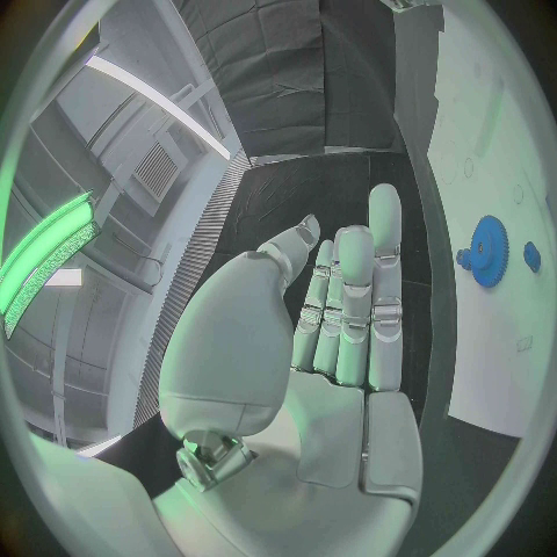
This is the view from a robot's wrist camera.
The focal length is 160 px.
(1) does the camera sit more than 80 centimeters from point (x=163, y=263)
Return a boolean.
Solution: True
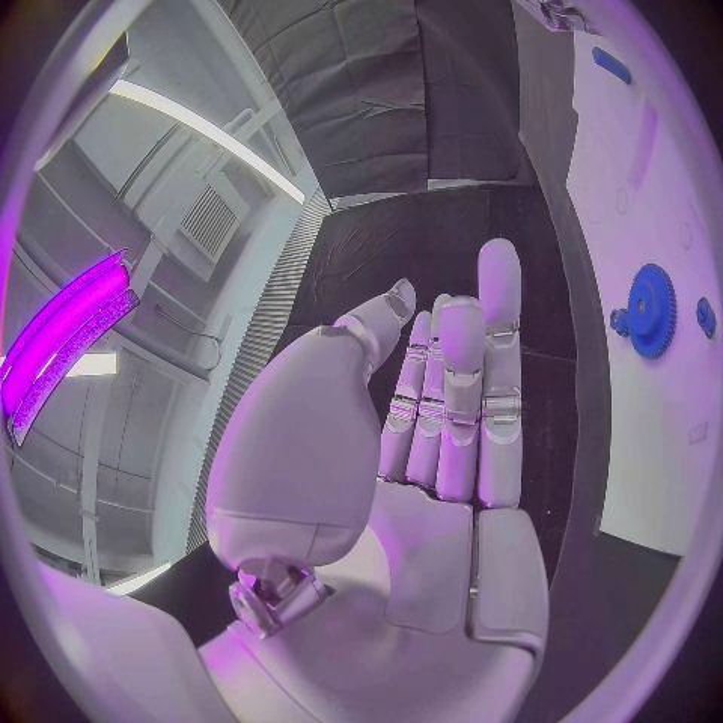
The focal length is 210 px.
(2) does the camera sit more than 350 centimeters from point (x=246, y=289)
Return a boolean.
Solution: False
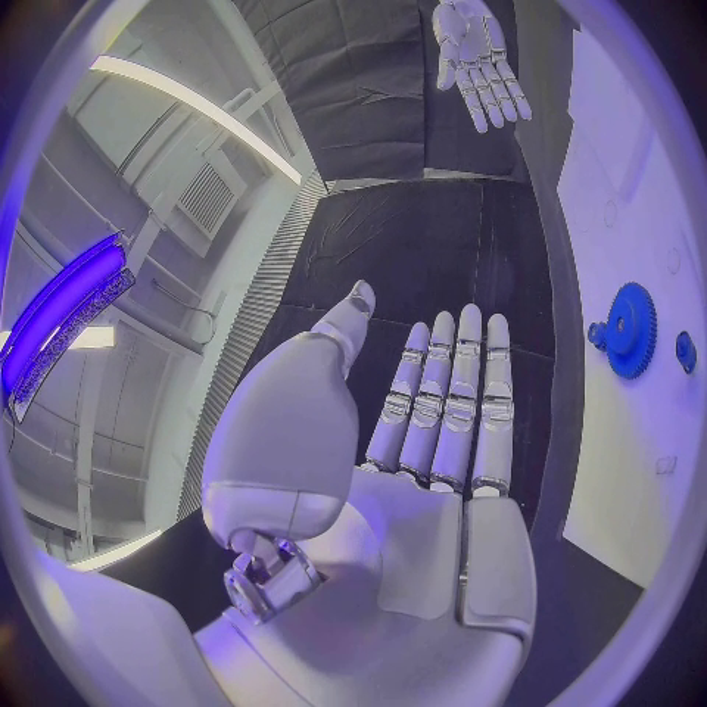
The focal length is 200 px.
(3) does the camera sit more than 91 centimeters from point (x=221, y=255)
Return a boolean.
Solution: True
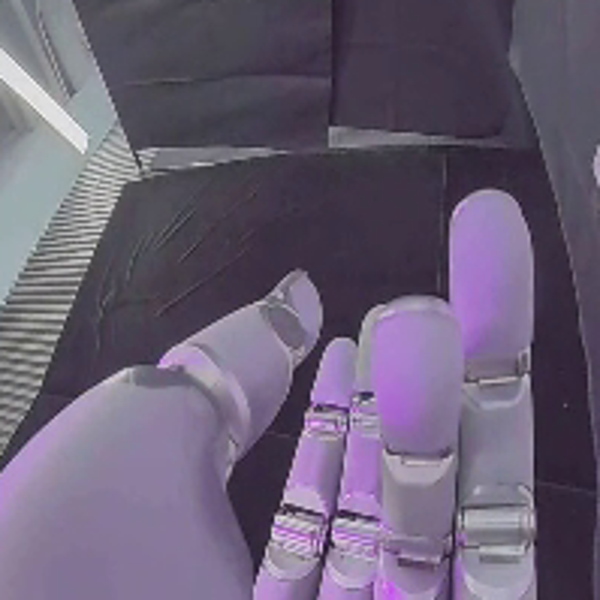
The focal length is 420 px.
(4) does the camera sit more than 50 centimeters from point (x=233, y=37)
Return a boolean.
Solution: True
